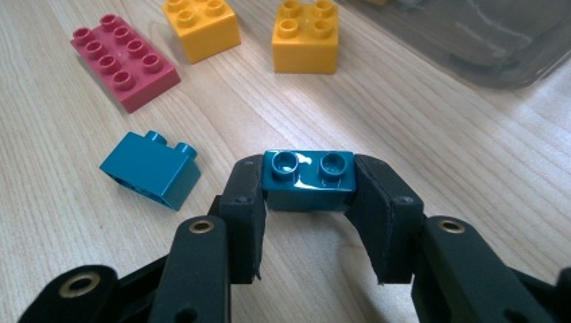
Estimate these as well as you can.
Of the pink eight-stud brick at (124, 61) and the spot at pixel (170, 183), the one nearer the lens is the spot at pixel (170, 183).
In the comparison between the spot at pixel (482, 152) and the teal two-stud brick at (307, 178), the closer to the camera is the teal two-stud brick at (307, 178).
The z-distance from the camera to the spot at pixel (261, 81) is fifteen centimetres.
